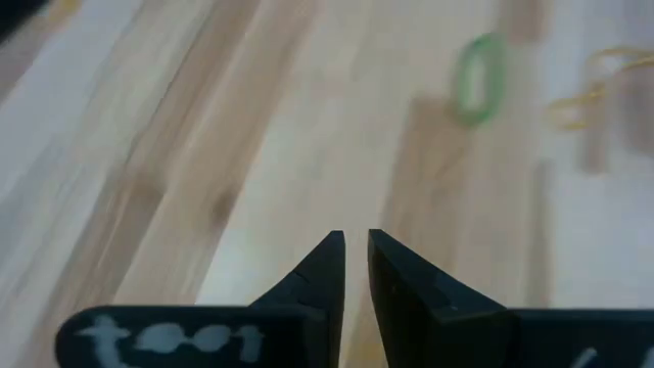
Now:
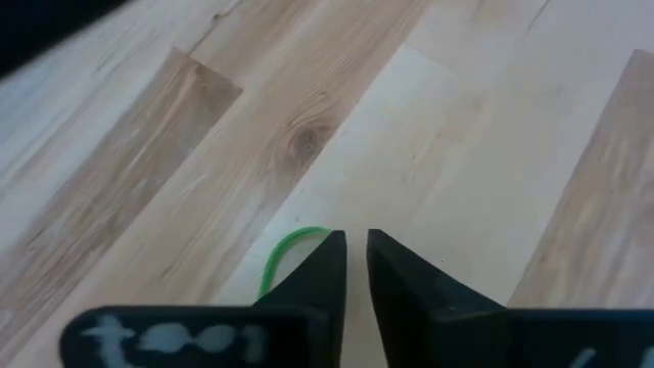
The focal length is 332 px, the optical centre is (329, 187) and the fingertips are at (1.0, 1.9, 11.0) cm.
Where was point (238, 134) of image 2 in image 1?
[174, 214]
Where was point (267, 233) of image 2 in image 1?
[210, 276]
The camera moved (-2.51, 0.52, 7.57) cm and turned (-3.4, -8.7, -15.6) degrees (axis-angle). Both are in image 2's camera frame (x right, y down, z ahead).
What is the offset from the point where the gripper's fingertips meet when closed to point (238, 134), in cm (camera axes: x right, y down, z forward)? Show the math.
Match in image 1: (174, 214)
Lens distortion: small
Without the rotation = (174, 214) rotated by (3.4, 8.7, 15.6) degrees = (232, 160)
Shift in y = 160 - 134 = 26 px
Pixels from centre = 160 - 187 = -27 px
Depth = (focal length * move down - pixels from centre * move ahead) / shift = (332 * 0.52 - (-27) * 7.57) / 26 = (172.64 - (-204.39)) / 26 = 377.03 / 26 = 14.5 cm
Right of the camera = (x - centre x) * depth / focal length = (238 - 329) * 14.5 / 332 = -4.0 cm
Down from the camera = (y - centre y) * depth / focal length = (134 - 187) * 14.5 / 332 = -2.3 cm
Offset = (right, down, depth) - fingertips = (-4.0, -2.3, 14.5) - (1.0, 1.9, 11.0) = (-5.0, -4.2, 3.5) cm
Would the fingertips close on that exact spot? no
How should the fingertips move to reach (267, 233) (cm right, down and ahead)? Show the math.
Match in image 1: (210, 276)
Lens distortion: small
Without the rotation = (210, 276) rotated by (3.4, 8.7, 15.6) degrees = (249, 225)
Shift in x = 249 - 267 = -18 px
Pixels from centre = 249 - 329 = -80 px
Depth = (focal length * move right - pixels from centre * move ahead) / shift = (332 * (-2.51) - (-80) * 7.57) / (-18) = (-833.32 - (-605.6)) / (-18) = -227.72 / (-18) = 12.7 cm
Right of the camera = (x - centre x) * depth / focal length = (267 - 329) * 12.7 / 332 = -2.4 cm
Down from the camera = (y - centre y) * depth / focal length = (233 - 187) * 12.7 / 332 = 1.8 cm
Offset = (right, down, depth) - fingertips = (-2.4, 1.8, 12.7) - (1.0, 1.9, 11.0) = (-3.4, -0.1, 1.7) cm
Would the fingertips close on that exact spot? no
